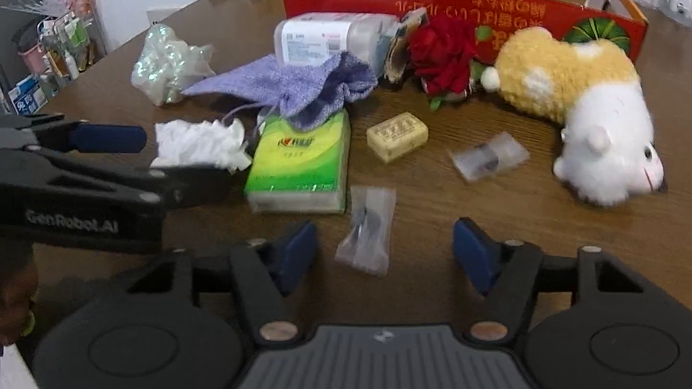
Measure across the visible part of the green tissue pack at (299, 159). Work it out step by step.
Real span ≈ 5.2 cm
Edges: (253, 159), (347, 161)
Span in the image = sqrt((347 - 253)^2 + (161 - 159)^2) = 94 px
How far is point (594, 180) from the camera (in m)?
0.164
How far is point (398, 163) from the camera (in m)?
0.211
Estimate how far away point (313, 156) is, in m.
0.187
